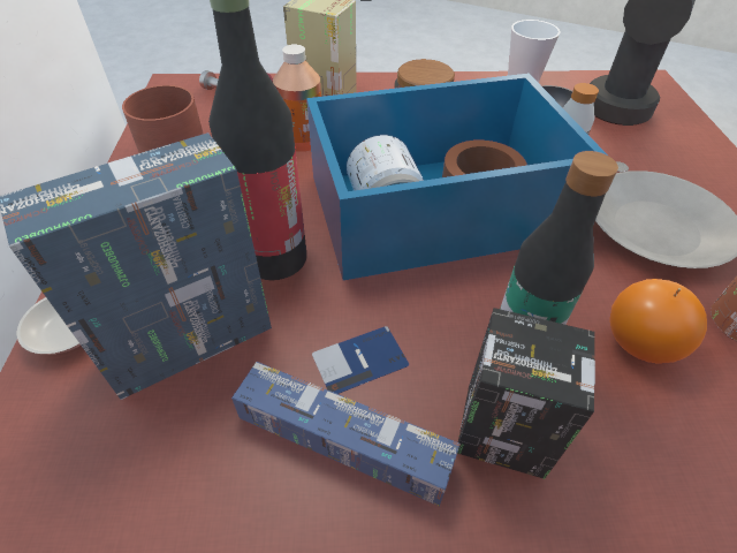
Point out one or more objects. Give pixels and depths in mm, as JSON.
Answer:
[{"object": "bottle", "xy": [296, 90], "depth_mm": 683}, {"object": "box", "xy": [144, 259], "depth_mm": 391}, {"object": "cup", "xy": [531, 50], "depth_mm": 838}]

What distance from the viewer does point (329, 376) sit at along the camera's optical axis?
1.636 ft

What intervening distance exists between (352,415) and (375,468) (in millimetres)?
46

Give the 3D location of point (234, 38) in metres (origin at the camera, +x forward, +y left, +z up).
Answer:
(0.402, 0.107, 0.189)

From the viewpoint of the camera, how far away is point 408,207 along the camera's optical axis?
0.525m

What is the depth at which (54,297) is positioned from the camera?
369 millimetres

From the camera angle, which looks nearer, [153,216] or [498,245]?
[153,216]

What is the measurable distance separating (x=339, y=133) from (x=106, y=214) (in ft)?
1.214

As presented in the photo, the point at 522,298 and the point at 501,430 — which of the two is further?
the point at 522,298

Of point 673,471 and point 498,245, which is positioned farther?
point 498,245

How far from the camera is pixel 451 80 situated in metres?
0.707

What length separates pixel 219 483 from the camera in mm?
429

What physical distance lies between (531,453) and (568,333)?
0.104m

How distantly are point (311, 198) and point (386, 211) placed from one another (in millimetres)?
191

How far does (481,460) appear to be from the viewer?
443 mm

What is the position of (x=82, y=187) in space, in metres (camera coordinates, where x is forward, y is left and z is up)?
(0.367, 0.208, 0.065)

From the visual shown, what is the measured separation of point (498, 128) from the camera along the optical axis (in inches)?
28.19

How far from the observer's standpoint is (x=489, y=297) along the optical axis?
569 millimetres
